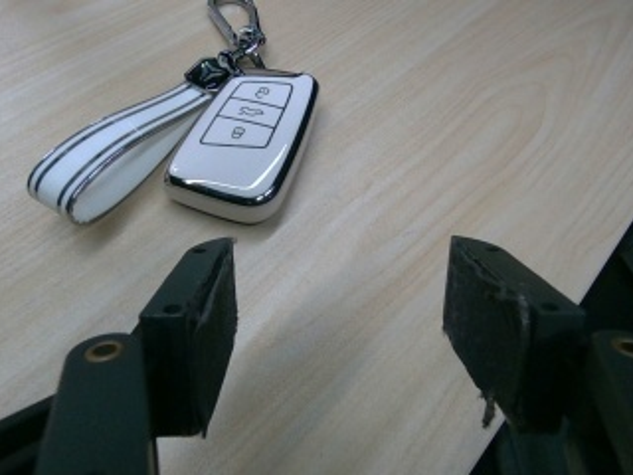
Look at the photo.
> Give me the depth of the looped strap @ column 105, row 157. I need it in mm. Leave out the unit.
134
> Judging by depth only, is the white car key fob @ column 244, row 143 nearer to the viewer than the point at column 220, row 266?
No
> For my depth test, please say which of the point at column 285, row 32 and the point at column 384, row 258 is the farther object.
point at column 285, row 32
> Camera distance of the point at column 420, row 456? I need it in mm. Leave out the unit.
119
